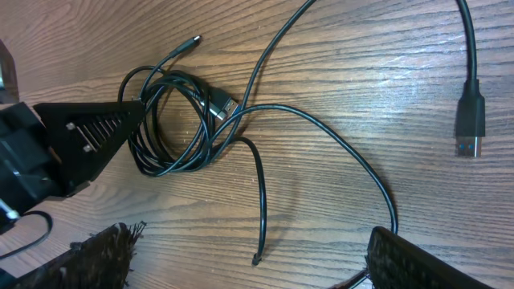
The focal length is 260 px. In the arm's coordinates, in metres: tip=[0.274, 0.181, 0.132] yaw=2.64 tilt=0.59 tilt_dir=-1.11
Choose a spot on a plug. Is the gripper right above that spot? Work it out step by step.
Plug: at (470, 121)
Where the gripper would land: (337, 169)
Error right in the image: about 0.084 m
Error up in the image: about 0.042 m
Image right, in the arm's axes = (cos(yaw), sin(yaw)) = (cos(2.64), sin(2.64)) = (-0.877, 0.481)
Image up, in the arm's axes = (-sin(yaw), cos(yaw)) = (-0.481, -0.877)
Move = error right * image right + error up * image up = 0.084 * (-0.877, 0.481) + 0.042 * (-0.481, -0.877) = (-0.094, 0.004) m
Target = tip + move = (0.274, 0.181) + (-0.094, 0.004) = (0.180, 0.185) m
Distance to move = sqrt((-0.094)^2 + 0.004^2) = 0.094 m
Lined up (within 0.02 m)? 0.094 >= 0.02, so no
